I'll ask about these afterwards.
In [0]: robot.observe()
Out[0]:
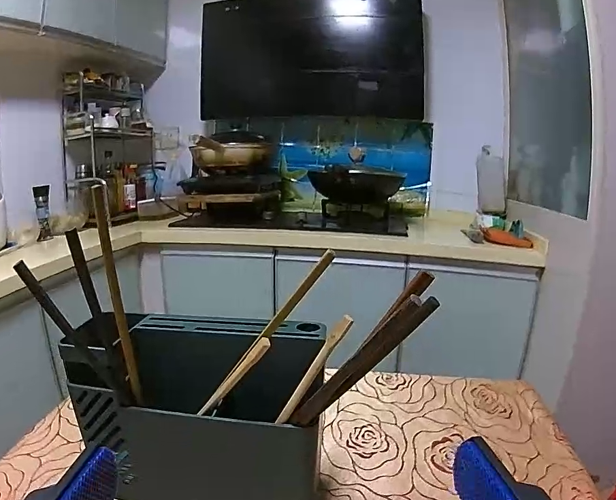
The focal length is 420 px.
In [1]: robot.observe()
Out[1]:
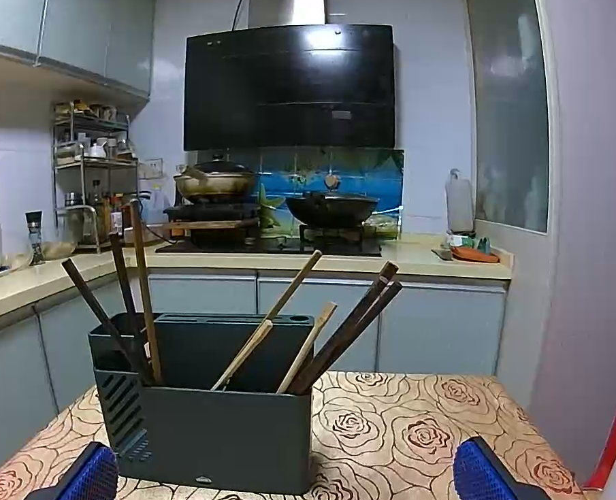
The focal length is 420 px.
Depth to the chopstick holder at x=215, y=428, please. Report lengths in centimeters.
Looks like 34.6cm.
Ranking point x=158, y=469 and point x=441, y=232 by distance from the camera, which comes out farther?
That would be point x=441, y=232.
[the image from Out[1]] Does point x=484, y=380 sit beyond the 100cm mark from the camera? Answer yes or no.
no
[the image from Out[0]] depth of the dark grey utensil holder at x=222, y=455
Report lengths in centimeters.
The depth is 28.1cm.
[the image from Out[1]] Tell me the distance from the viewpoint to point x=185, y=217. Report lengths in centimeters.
140.1cm, roughly.
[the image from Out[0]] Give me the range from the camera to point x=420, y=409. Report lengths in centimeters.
It's roughly 48.3cm from the lens.
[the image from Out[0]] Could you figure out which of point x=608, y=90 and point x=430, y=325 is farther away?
Farther: point x=430, y=325
